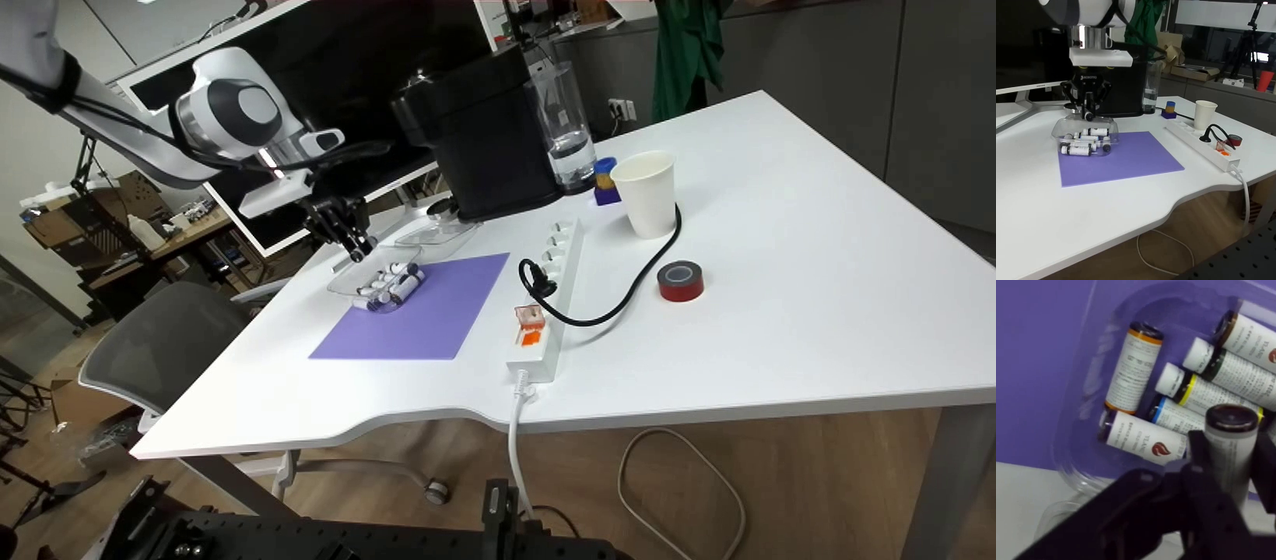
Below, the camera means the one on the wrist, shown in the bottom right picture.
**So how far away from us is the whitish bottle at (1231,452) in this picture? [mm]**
149 mm

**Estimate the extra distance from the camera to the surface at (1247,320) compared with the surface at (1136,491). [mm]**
105 mm

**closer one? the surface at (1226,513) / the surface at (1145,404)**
the surface at (1226,513)

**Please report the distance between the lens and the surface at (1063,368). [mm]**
264 mm

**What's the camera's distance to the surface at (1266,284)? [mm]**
226 mm

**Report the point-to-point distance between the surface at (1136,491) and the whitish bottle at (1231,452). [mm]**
55 mm

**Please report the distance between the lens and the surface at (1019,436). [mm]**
289 mm

